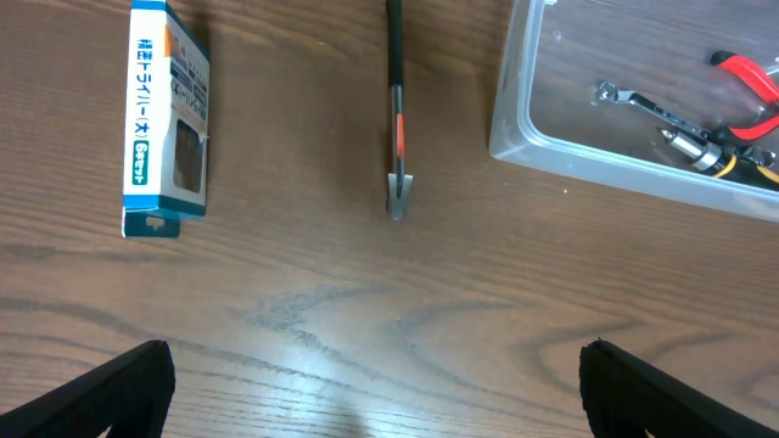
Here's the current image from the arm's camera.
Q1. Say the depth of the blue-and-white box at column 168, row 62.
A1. about 9.6 inches

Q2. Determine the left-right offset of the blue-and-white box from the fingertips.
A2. left: 5.5 inches

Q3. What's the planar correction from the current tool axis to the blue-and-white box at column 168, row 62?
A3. left: 5.5 inches; up: 2.1 inches

